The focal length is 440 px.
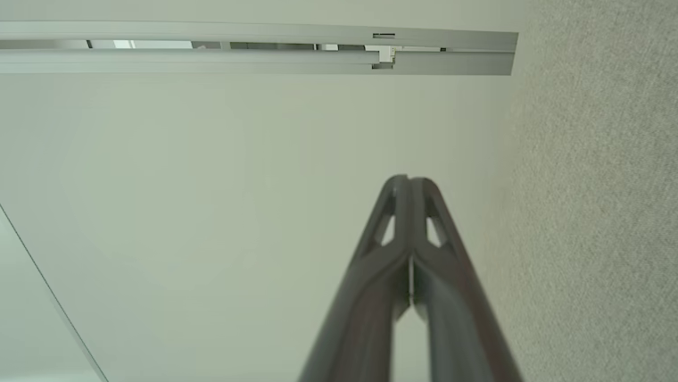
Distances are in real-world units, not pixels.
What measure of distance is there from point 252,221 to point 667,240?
0.520m

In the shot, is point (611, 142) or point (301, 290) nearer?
point (611, 142)

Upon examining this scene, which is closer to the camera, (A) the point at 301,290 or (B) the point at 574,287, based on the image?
(B) the point at 574,287

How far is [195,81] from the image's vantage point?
1.835 ft

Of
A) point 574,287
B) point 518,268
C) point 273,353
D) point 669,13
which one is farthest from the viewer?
point 273,353

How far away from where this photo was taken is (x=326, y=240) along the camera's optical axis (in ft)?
2.041

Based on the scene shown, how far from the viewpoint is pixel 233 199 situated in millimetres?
603

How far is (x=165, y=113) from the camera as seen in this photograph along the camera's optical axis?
0.583 m

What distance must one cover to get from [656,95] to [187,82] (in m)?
0.514

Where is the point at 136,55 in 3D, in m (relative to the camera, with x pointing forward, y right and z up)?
(0.553, -0.244, 0.164)

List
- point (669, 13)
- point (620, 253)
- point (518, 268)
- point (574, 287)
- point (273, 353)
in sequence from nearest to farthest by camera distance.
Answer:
point (669, 13)
point (620, 253)
point (574, 287)
point (518, 268)
point (273, 353)

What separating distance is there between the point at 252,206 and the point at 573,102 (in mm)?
450

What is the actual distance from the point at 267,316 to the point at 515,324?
17.41 inches

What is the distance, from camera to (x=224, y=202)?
0.608 meters

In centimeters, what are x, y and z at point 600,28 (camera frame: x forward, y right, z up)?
(21.4, 14.1, 8.7)

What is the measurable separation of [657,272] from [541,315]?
0.491 ft

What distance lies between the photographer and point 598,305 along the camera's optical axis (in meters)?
0.232

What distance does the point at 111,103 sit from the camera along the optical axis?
58.8 centimetres

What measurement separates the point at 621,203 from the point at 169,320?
2.414 ft

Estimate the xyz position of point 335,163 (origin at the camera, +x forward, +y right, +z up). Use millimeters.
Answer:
(586, -2, 36)

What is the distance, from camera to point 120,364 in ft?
2.725

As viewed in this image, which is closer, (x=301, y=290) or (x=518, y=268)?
(x=518, y=268)

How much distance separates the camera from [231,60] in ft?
1.782
